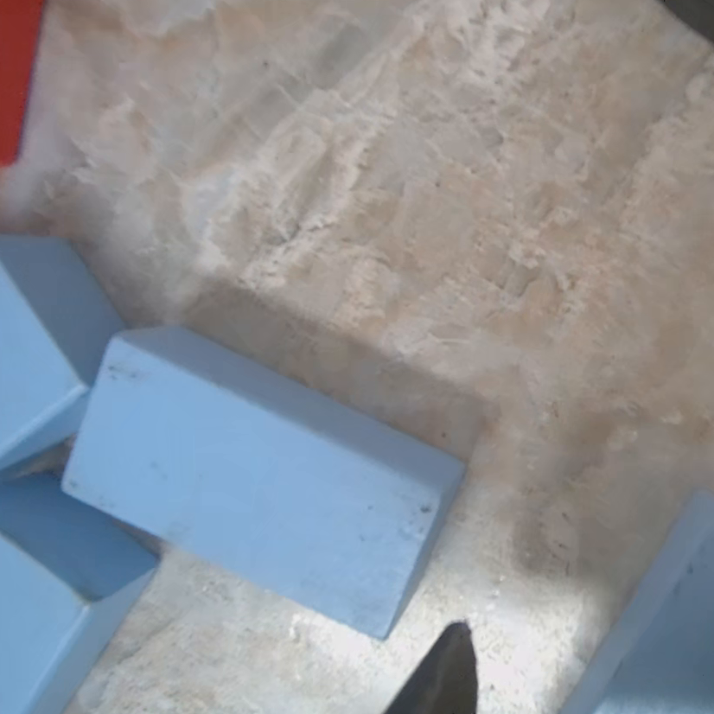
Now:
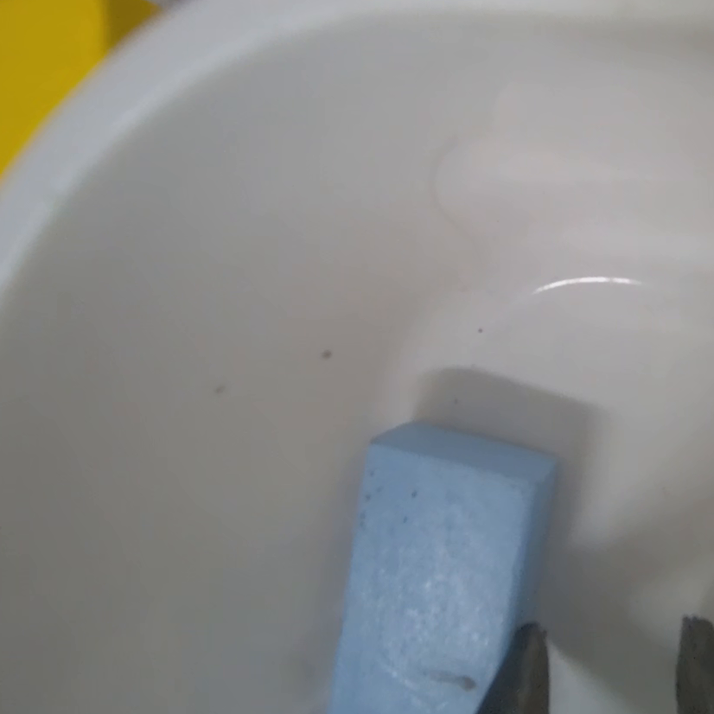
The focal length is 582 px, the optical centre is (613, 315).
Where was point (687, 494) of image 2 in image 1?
out of view
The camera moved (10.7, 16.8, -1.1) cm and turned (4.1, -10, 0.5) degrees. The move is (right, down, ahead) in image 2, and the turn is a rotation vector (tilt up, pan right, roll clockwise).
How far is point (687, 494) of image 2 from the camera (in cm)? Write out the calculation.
Match in image 1: out of view, so can't triangulate
Depth: about 9.8 cm
